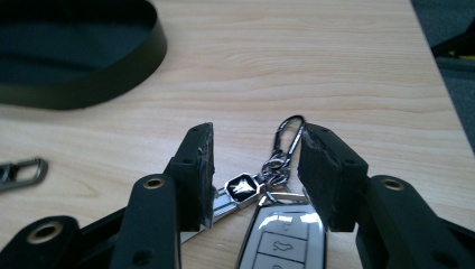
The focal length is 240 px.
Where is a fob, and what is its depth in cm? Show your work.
Location: (283, 240)
Opposite edges: (248, 231), (324, 231)
Apparent size = 324 - 248 = 76 px
Physical size ~ 3.6 cm
Distance = focal length * physical size / apparent size = 240 * 3.6 / 76 = 11.4 cm
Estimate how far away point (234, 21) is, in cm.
27.6
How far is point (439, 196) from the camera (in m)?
0.14
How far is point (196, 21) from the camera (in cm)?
28.5
